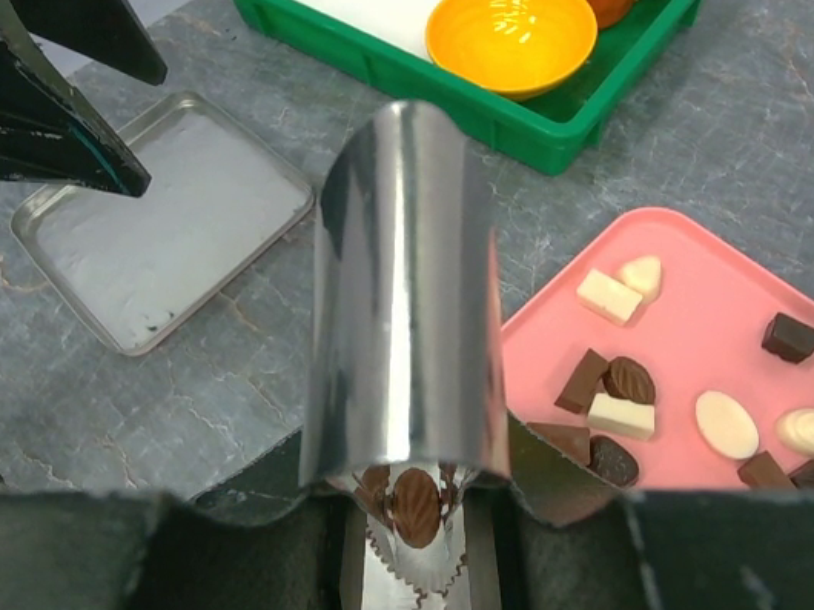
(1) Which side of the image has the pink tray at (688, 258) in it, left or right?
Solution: Right.
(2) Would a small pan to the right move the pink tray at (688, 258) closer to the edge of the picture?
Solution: No.
